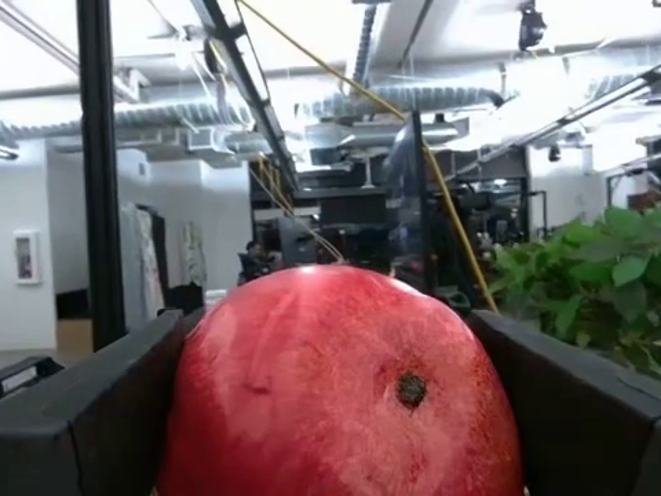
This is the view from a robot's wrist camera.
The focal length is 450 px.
Is point x=138, y=397 further away from the camera than point x=233, y=145?
[A] No
[B] Yes
Answer: [A] No
Between point x=636, y=314 and point x=305, y=298, how far is it?
[A] 44.7 cm
[B] 197.9 cm
[C] 416.2 cm
[D] 94.1 cm
Answer: [A] 44.7 cm
Can you tell me whether point x=305, y=298 or point x=636, y=314 is closer to the camera?
[A] point x=636, y=314
[B] point x=305, y=298
Answer: [B] point x=305, y=298
Depth to point x=252, y=61, please.
[A] 1336.7 cm
[B] 291.2 cm
[C] 135.9 cm
[D] 623.8 cm
Answer: [B] 291.2 cm
Using depth, how far is point x=233, y=145 from point x=138, y=397?
[A] 223.9 cm
[B] 873.0 cm
[C] 554.6 cm
[D] 352.4 cm
Answer: [C] 554.6 cm
Of point x=512, y=65 and point x=229, y=429, which sits deeper in the scene?
[A] point x=512, y=65
[B] point x=229, y=429
Answer: [A] point x=512, y=65
